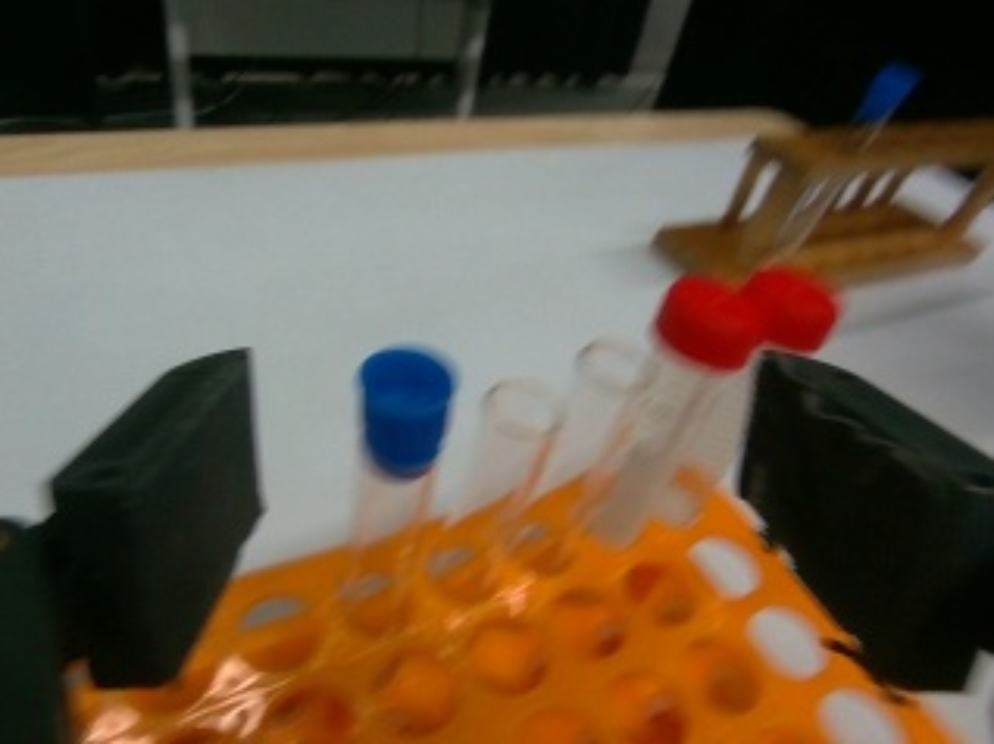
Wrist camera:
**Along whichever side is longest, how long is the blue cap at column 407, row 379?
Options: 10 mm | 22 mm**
22 mm

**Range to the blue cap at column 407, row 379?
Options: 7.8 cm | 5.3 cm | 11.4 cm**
11.4 cm

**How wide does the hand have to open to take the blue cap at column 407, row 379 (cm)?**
1.3 cm

